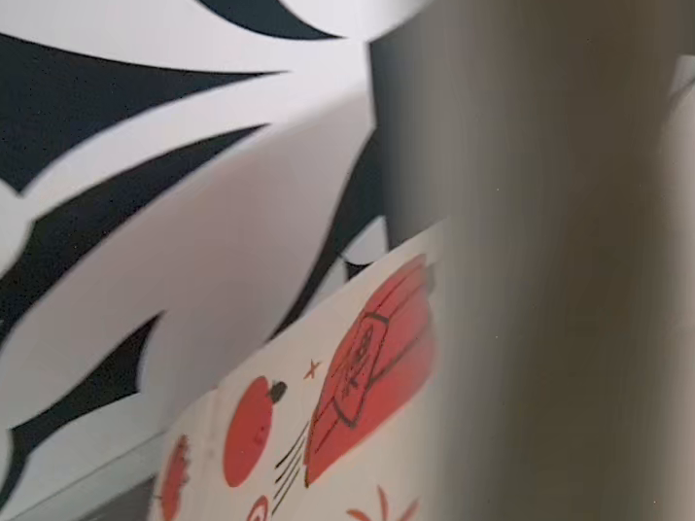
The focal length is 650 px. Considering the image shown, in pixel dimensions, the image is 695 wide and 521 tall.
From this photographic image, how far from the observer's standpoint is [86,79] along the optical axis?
0.801 feet

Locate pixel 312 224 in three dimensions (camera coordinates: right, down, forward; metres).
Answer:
(-0.016, -0.018, 0.358)

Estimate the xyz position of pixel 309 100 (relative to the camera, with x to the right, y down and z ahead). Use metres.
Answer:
(-0.015, -0.067, 0.303)

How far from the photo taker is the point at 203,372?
39.6 cm

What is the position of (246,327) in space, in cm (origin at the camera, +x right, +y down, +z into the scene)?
(-5.7, 3.8, 38.8)

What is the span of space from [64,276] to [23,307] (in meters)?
0.022

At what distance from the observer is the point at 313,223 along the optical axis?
1.174 feet

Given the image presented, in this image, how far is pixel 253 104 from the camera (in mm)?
288

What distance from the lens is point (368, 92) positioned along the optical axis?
0.316m

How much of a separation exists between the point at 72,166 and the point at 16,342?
93 mm

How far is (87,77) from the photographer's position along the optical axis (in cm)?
24.4

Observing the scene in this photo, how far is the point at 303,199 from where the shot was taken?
343 millimetres

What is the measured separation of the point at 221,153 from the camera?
0.296 m

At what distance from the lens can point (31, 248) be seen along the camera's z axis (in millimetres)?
280
